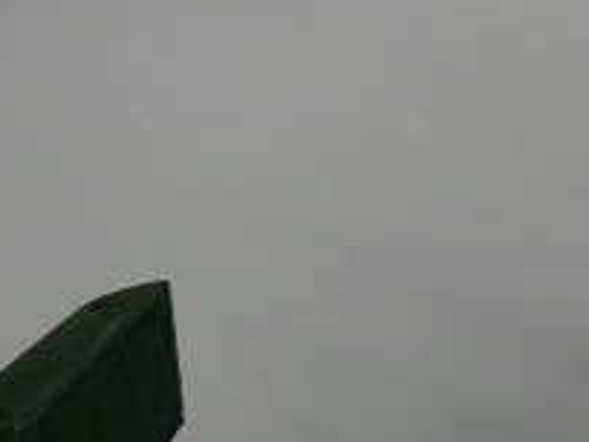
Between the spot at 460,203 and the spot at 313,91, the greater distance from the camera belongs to the spot at 313,91.
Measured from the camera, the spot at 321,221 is 0.218 meters away.
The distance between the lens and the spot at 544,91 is 0.273 meters.
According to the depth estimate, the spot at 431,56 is 0.296 meters from the camera.
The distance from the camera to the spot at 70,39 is 0.310 meters.
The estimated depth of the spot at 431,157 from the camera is 0.241 meters.
